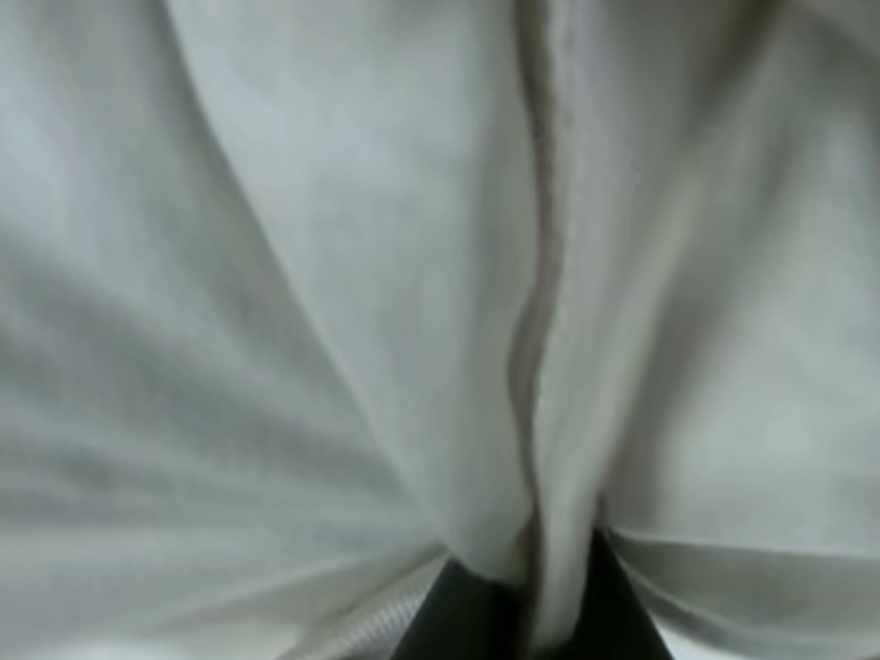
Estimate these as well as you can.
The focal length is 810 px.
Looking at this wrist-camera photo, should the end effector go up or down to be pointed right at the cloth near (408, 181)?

up

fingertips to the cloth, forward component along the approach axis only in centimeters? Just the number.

1.5

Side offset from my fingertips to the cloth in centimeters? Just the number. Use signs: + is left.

1.3

